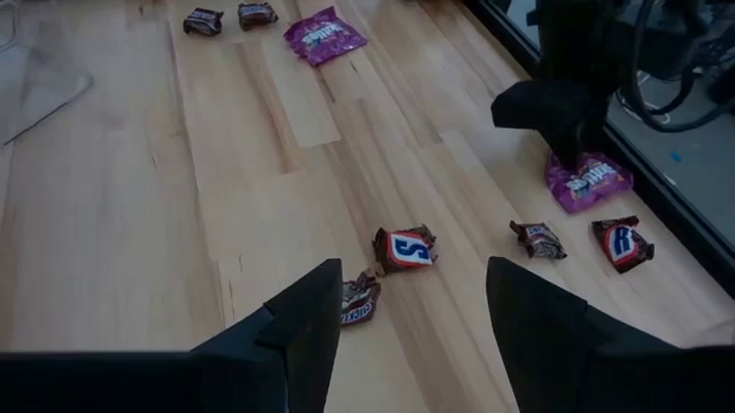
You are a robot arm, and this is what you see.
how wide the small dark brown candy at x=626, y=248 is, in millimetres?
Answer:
29
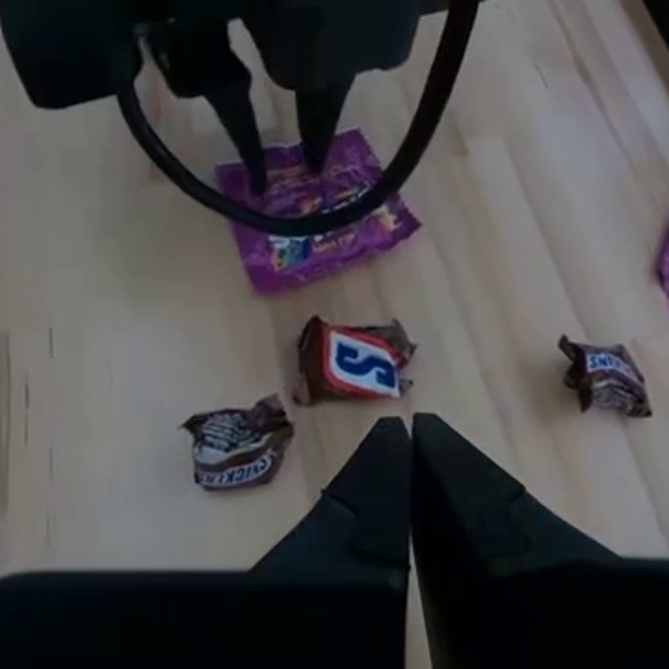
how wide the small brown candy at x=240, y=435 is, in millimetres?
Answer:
37
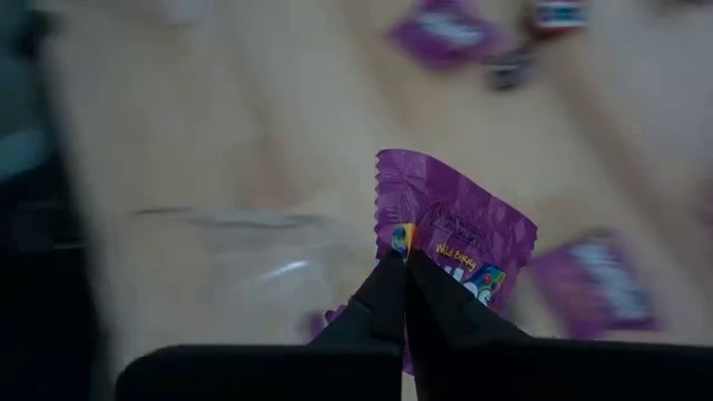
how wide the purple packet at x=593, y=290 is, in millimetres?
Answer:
64
